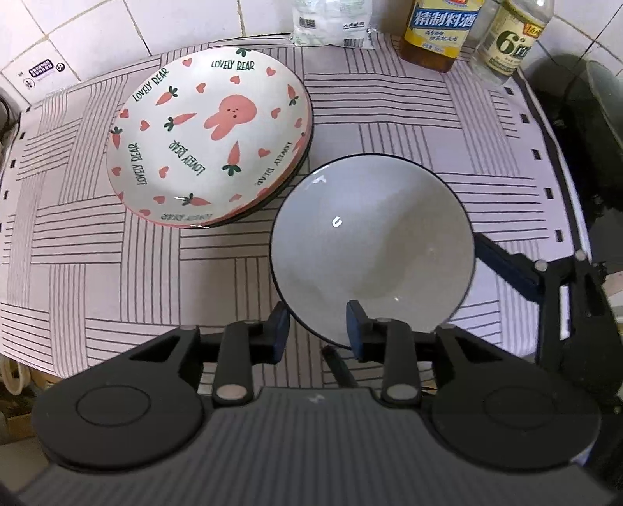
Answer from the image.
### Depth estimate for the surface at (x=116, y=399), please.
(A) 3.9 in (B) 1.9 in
B

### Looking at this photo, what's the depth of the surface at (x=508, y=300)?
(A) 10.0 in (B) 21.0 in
A

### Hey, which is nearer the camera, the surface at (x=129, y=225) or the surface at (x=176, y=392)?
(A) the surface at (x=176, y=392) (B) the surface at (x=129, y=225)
A

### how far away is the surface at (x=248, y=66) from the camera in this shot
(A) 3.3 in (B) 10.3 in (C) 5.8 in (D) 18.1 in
B

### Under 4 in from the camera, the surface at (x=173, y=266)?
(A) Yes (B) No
B

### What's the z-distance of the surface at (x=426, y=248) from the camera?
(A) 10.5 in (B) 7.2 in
B

